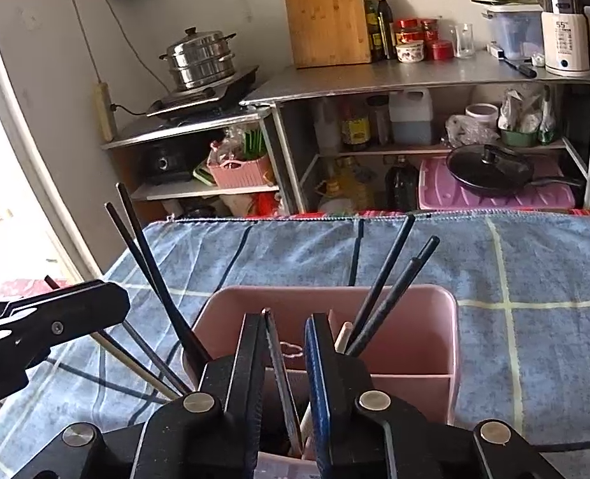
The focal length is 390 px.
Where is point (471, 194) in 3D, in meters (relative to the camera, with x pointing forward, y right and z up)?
(1.188, 0.579, 0.144)

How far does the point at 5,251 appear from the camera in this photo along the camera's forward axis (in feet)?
8.367

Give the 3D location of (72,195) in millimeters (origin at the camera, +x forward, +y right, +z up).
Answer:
(1309, -838, 162)

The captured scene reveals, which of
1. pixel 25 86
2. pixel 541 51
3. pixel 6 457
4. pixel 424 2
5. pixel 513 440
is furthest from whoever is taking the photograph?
pixel 424 2

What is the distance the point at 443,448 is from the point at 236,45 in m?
1.713

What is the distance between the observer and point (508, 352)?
30.1 cm

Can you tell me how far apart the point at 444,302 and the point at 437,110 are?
4.491ft

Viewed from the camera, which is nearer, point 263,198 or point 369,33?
point 369,33

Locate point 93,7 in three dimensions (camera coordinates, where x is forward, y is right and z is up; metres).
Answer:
(1.238, -0.813, 0.942)

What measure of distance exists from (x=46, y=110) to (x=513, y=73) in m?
1.538

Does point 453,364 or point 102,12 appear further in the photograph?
point 102,12

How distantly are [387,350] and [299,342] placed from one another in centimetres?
5.7

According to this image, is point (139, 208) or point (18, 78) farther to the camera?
point (139, 208)

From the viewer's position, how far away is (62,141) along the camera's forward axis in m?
1.236

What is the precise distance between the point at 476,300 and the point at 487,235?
0.343ft

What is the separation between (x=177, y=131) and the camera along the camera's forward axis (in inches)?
50.12

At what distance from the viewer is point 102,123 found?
1.372 metres

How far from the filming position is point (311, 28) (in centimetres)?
134.1

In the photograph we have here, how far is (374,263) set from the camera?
17.42 inches

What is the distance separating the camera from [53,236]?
4.414ft

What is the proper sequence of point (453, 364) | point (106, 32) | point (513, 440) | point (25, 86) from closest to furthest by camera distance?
1. point (513, 440)
2. point (453, 364)
3. point (25, 86)
4. point (106, 32)

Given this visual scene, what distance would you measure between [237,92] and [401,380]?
1362mm

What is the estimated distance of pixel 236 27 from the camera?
1470mm
